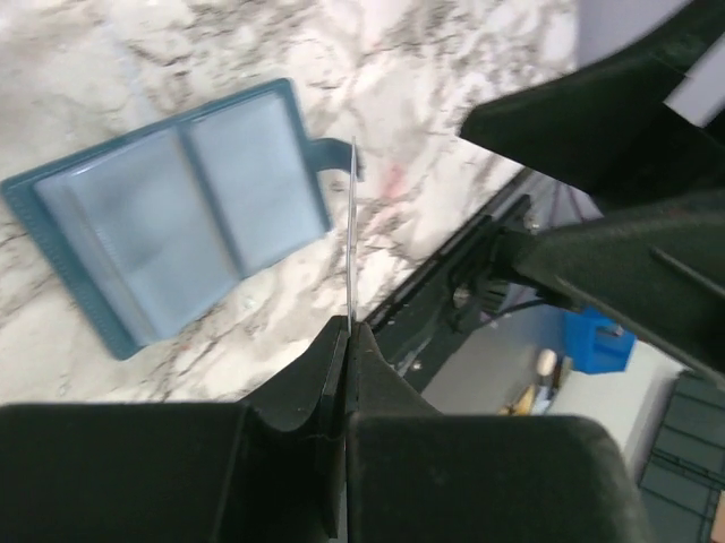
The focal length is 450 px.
How much further away from here is the spot at (x=314, y=23) than the spot at (x=535, y=122) (millimeters)? Leave out the unit.

89

How much further away from here is the spot at (x=323, y=149) than the spot at (x=621, y=104) (millimeters)? Leave out the unit.

98

How much further away from here is the spot at (x=532, y=204) than the spot at (x=262, y=50) (millimeters)? Leave out the unit.

358

